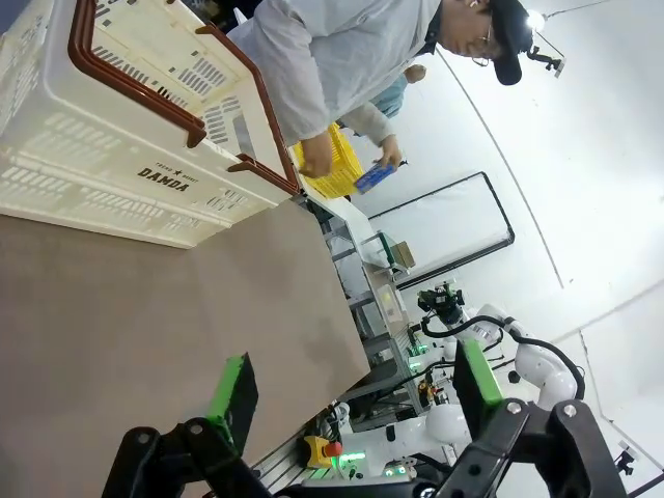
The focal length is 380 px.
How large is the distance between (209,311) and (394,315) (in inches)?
96.65

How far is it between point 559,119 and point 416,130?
1.836m

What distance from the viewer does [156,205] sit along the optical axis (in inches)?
15.61

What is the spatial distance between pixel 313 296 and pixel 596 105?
4.561 m

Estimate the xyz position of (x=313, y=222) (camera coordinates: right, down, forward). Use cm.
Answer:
(-7.2, -11.4, 131.3)

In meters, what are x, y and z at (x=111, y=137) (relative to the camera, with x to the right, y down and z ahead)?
(-0.186, -0.098, 0.265)

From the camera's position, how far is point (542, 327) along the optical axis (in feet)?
12.533

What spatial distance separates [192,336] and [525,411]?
1.601 ft

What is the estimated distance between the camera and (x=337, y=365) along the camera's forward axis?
976 millimetres

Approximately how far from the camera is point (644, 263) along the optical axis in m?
3.413

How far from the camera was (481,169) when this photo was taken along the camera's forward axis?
4215mm

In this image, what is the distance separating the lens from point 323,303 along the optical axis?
3.477 feet

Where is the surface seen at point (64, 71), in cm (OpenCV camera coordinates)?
(-18.0, -12.3, 18.2)

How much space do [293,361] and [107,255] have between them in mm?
459

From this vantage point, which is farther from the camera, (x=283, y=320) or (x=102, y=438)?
(x=283, y=320)

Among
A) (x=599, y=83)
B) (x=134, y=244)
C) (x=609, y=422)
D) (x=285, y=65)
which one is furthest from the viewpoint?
(x=599, y=83)

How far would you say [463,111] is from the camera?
14.038 ft

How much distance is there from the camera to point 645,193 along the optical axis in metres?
3.380

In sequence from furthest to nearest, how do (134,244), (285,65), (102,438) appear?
(285,65) > (134,244) > (102,438)

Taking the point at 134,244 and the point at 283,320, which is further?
the point at 283,320

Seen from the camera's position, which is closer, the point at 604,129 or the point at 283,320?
the point at 283,320

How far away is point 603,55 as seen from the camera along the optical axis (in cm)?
341.6

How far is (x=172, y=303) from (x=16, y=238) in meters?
0.243
